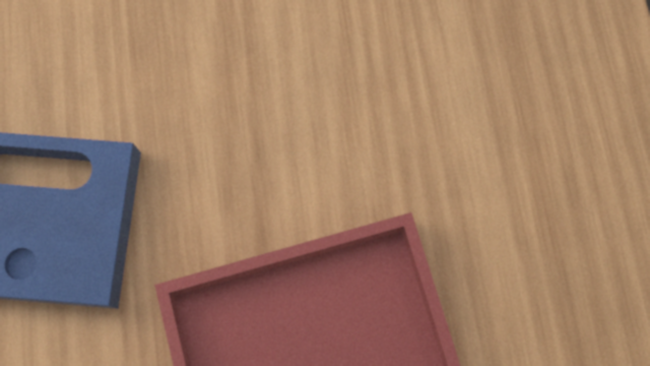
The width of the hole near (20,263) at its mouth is 2 cm.
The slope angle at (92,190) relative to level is 0 degrees.
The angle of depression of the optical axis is 76 degrees.
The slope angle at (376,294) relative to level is 0 degrees.
